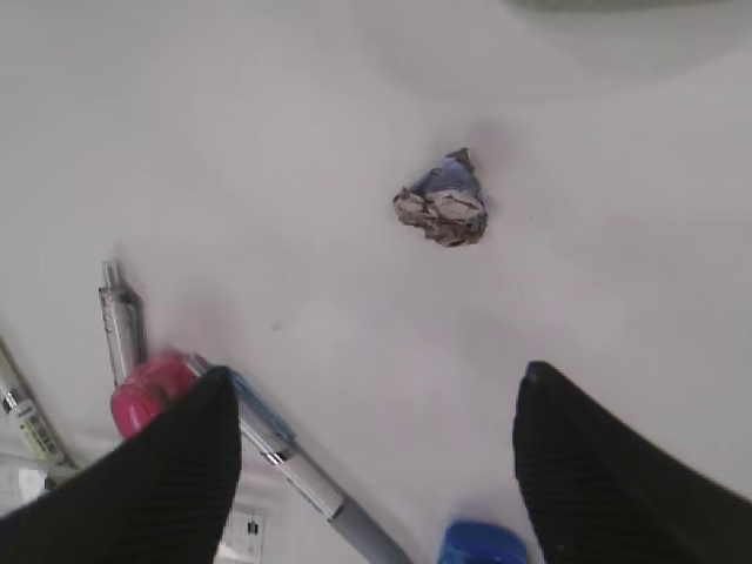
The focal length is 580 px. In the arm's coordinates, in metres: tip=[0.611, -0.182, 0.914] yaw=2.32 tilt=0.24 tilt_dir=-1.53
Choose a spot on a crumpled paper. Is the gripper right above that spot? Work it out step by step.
Crumpled paper: at (443, 203)
Going straight down, the gripper lands at: (423, 243)
Offset right in the image ≈ 0.008 m
Offset up in the image ≈ 0.019 m
Image right, in the arm's axes = (cos(yaw), sin(yaw)) = (cos(2.32), sin(2.32)) = (-0.681, 0.732)
Image up, in the arm's axes = (-sin(yaw), cos(yaw)) = (-0.732, -0.681)
Move = offset right · image right + offset up · image up = 0.008 · (-0.681, 0.732) + 0.019 · (-0.732, -0.681) = (-0.019, -0.007) m
New position = tip + move = (0.611, -0.182) + (-0.019, -0.007) = (0.592, -0.189) m
Length of the move = √((-0.019)² + (-0.007)²) = 0.02025 m
Lined up (within 0.02 m)? 0.02025 ≥ 0.02, so no
